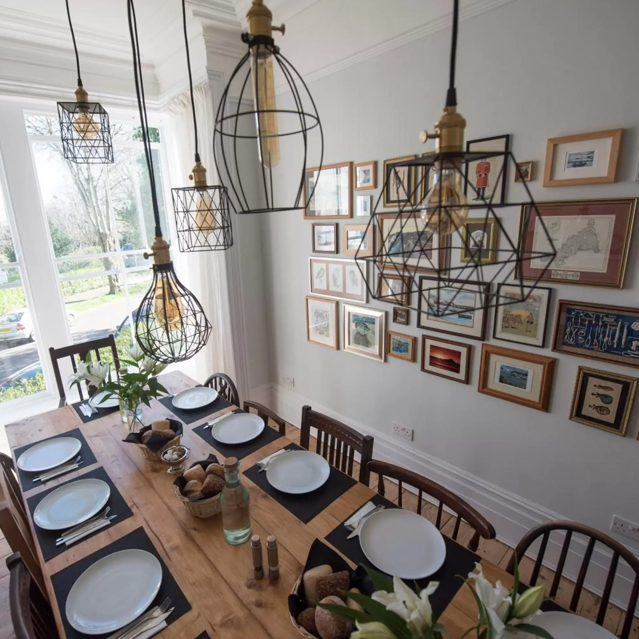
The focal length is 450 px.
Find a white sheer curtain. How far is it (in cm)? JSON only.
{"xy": [202, 263], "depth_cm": 279.2}
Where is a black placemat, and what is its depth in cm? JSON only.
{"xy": [442, 575], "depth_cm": 120.3}
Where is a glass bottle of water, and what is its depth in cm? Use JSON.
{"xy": [235, 505], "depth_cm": 128.3}
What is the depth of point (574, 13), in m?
1.48
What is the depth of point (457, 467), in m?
2.11
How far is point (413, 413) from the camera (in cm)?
225.0
